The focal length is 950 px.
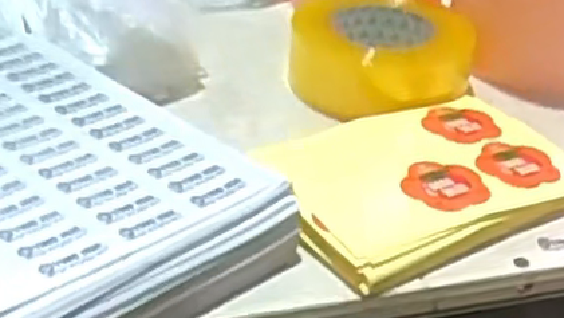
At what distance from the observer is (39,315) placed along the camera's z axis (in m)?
0.45

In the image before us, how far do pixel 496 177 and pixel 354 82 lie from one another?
0.15m

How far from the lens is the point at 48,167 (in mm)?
550

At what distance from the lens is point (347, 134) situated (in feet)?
2.15

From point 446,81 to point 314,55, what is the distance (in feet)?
0.37

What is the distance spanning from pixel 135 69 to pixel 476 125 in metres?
0.25

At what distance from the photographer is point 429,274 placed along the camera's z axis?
0.55m

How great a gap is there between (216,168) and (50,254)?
12.0cm

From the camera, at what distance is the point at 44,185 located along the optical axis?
531mm

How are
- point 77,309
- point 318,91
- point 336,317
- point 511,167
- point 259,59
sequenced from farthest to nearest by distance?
point 259,59, point 318,91, point 511,167, point 336,317, point 77,309

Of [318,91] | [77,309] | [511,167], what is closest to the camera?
[77,309]

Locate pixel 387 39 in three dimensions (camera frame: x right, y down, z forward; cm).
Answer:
(8.6, -9.6, 77.4)

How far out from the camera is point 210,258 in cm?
50.4

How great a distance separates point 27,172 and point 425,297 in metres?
0.24

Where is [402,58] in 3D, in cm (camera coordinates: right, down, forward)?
(9.1, -7.5, 71.5)

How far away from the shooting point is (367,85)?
0.71 m

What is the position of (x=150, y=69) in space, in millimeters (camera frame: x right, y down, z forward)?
(-97, -66, 707)

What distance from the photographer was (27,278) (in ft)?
1.52

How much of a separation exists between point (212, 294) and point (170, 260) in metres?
0.03

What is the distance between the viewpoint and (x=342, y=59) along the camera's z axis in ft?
2.33

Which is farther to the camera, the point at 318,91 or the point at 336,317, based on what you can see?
the point at 318,91

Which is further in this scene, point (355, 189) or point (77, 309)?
point (355, 189)

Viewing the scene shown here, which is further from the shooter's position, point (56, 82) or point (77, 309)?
point (56, 82)
